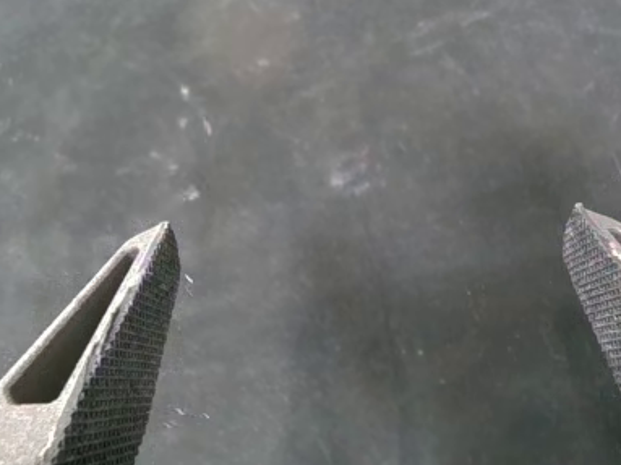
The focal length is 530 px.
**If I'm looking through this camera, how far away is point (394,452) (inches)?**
7.5 in, roughly.

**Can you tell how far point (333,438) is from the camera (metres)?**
0.197 m from the camera.

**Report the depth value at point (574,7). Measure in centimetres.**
That's 25.1 cm.

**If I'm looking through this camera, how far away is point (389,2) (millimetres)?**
273 mm from the camera.

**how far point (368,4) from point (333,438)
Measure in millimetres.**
About 214 mm, straight-line.

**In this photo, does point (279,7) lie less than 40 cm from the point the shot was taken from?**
Yes

